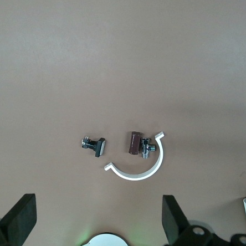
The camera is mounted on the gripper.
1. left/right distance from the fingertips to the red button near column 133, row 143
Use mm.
right by 69
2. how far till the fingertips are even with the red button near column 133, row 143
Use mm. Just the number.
436
